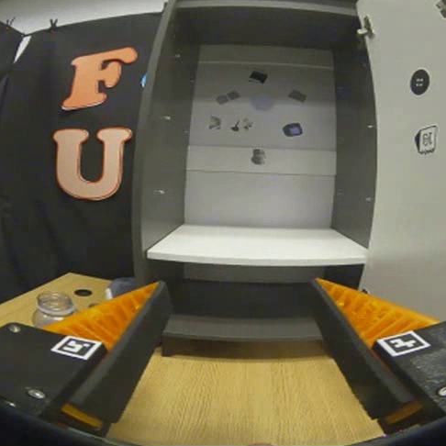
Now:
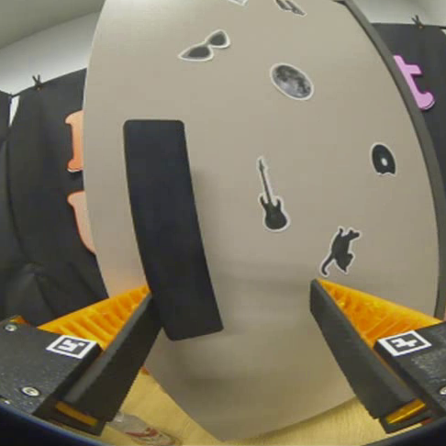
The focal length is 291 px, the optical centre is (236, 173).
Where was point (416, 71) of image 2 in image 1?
hidden
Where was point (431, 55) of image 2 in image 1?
hidden
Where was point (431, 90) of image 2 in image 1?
hidden
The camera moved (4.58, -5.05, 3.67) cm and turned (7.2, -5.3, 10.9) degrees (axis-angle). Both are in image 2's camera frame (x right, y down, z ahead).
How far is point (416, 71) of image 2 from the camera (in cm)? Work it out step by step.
In image 1: hidden, so can't triangulate
Depth by eye ≈ 87.2 cm
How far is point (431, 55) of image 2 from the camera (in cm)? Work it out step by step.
In image 1: hidden, so can't triangulate
Depth by eye ≈ 87.9 cm
